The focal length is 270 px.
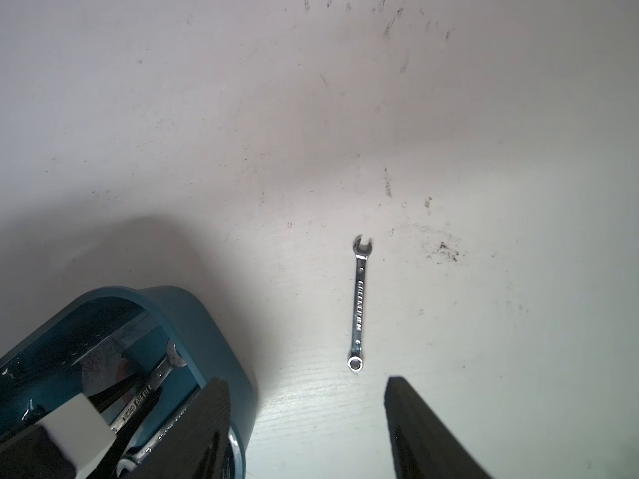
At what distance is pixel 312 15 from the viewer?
0.707 feet

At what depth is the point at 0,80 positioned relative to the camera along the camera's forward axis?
0.236 metres

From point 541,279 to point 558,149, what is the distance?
0.090 m

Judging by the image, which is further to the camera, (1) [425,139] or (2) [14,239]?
(2) [14,239]

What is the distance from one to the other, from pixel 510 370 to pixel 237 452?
204 mm

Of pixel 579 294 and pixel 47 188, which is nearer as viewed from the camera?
pixel 579 294

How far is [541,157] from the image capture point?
0.680 feet

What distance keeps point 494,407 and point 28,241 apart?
42.8 cm

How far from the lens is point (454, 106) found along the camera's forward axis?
210 millimetres

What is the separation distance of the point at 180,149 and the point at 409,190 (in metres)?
0.195

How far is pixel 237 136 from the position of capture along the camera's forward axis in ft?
0.731

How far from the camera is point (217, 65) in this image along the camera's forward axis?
8.74 inches

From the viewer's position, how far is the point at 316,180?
0.219 m

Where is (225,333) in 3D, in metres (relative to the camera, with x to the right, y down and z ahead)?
(-0.083, 0.076, 0.229)

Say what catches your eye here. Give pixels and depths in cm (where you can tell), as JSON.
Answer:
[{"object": "bench", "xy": [501, 124], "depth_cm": 20.8}, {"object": "storage box", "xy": [211, 327]}]

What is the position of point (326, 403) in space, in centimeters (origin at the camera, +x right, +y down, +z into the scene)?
(0.5, 12.7, 22.5)

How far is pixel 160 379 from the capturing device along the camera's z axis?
22.3cm

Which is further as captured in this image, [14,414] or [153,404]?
[14,414]
